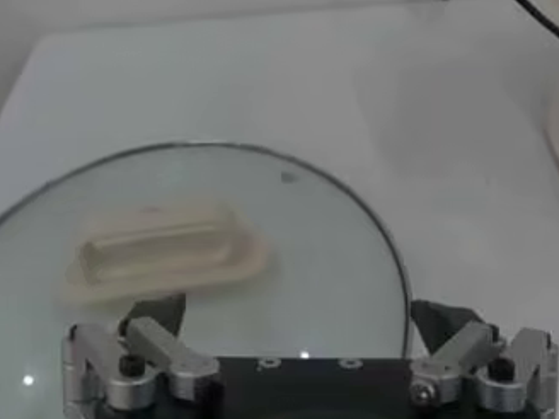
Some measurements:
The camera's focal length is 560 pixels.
(1) depth of the surface at (x=4, y=24) relative to the surface at (x=547, y=329), how much more
Reply in plain English.
Solution: Close to 27.0 centimeters.
(2) For this image, determine the depth of the surface at (x=41, y=258). Reply in plain English.
Solution: It's about 36.3 centimeters away.
(3) Is the surface at (x=384, y=188) more distant from the camera than 20 centimeters?
Solution: yes
(4) What's the distance from my viewpoint to the surface at (x=12, y=286)? Reply in plain English.
Solution: Looks like 34.8 centimeters.
(5) How far is the surface at (x=384, y=188) away from the surface at (x=41, y=258)? Reply in plain English.
Solution: 24.0 centimeters or so.
